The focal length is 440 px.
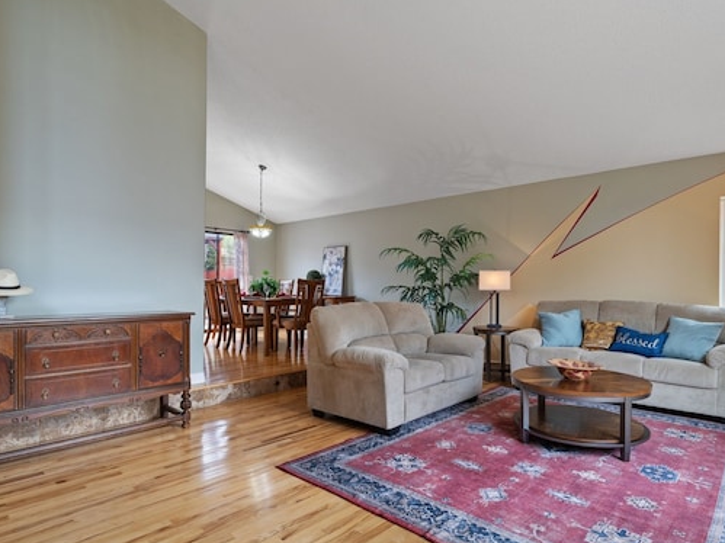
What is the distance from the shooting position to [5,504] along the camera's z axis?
2.29 metres

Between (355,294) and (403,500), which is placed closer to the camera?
(403,500)

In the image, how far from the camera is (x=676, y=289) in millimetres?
4329

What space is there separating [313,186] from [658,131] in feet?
15.3

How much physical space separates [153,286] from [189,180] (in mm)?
1010

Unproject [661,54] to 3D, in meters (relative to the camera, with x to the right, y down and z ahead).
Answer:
(2.18, -1.58, 3.12)

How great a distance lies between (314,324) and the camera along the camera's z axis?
3580 millimetres

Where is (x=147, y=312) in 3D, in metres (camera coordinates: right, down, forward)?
(-1.68, 0.33, 3.57)

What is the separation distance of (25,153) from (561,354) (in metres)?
4.59

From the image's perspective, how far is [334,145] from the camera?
5.63m

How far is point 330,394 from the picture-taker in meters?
3.47

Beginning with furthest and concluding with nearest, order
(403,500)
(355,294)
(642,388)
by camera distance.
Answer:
(355,294)
(642,388)
(403,500)

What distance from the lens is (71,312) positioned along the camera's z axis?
11.3ft

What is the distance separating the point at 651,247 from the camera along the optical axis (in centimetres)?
449

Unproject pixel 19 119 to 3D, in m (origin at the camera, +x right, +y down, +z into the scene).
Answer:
(-2.36, -1.05, 3.25)

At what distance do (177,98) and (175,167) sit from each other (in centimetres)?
62

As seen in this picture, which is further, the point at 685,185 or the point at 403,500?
the point at 685,185

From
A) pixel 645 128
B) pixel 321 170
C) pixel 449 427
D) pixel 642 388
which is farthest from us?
pixel 321 170

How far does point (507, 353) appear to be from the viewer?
5.47 metres

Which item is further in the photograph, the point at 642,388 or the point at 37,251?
the point at 37,251

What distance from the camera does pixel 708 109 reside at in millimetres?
3562

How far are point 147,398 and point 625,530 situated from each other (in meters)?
3.11

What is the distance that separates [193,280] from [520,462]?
3135 mm
